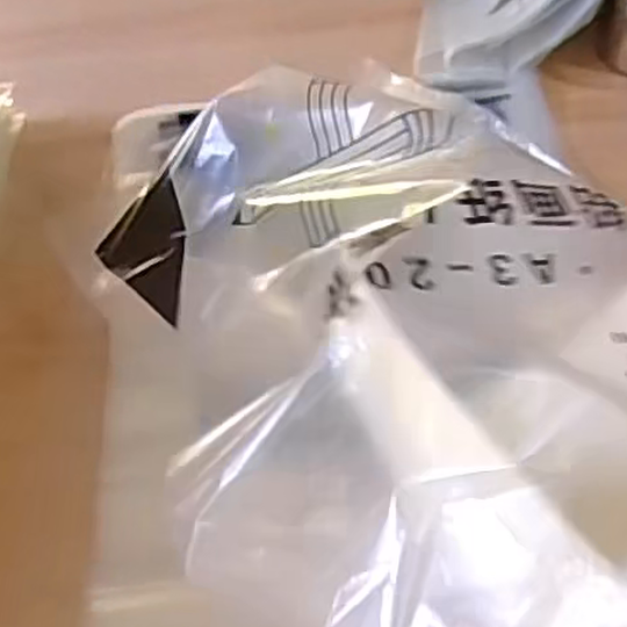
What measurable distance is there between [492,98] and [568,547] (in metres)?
0.507

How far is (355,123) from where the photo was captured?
1.411ft

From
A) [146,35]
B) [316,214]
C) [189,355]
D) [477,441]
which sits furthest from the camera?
[146,35]

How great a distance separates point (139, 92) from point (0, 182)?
0.536ft

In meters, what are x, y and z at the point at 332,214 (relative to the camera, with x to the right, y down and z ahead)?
(0.010, -0.047, 0.405)

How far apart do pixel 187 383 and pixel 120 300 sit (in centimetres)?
7.5

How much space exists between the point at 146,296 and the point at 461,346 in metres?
0.264

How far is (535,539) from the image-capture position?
0.231m

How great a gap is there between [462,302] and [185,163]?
264 millimetres

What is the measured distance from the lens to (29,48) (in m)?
0.759

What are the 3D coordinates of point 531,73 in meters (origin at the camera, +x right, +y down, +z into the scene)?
(0.177, -0.192, 0.670)

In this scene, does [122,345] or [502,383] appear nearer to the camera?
[502,383]

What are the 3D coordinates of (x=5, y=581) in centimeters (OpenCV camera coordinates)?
(-16.9, 14.7, 44.8)

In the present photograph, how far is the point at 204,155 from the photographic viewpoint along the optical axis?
501 mm

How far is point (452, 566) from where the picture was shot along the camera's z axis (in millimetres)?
242

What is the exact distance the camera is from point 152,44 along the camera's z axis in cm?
78.6

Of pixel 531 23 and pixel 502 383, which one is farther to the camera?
pixel 531 23

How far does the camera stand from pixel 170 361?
47.5cm

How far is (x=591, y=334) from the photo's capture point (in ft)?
1.010

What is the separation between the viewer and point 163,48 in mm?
784

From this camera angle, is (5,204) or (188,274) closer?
(188,274)

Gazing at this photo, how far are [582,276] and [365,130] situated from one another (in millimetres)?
153

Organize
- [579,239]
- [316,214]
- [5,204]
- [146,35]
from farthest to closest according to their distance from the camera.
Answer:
1. [146,35]
2. [5,204]
3. [316,214]
4. [579,239]
